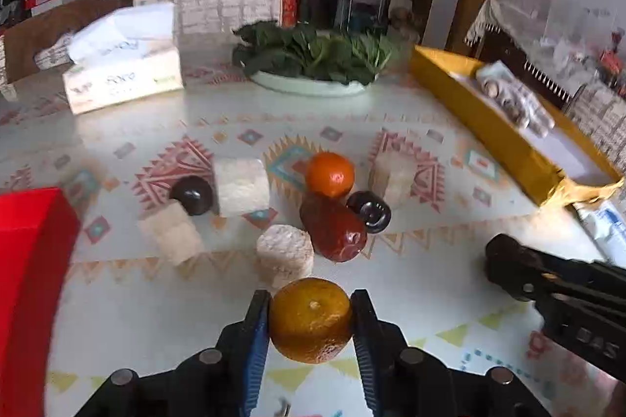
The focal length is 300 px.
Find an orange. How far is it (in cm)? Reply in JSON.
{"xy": [309, 311], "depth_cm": 10.4}
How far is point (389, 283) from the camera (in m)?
0.166
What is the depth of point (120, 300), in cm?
13.7
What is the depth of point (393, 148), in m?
0.259
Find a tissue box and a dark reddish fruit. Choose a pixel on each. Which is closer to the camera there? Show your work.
Tissue box: at (112, 83), depth ≈ 24.9 cm
Dark reddish fruit: at (339, 236), depth ≈ 15.1 cm
Compare the depths: 15.1 < 24.9
Closer to the camera: dark reddish fruit
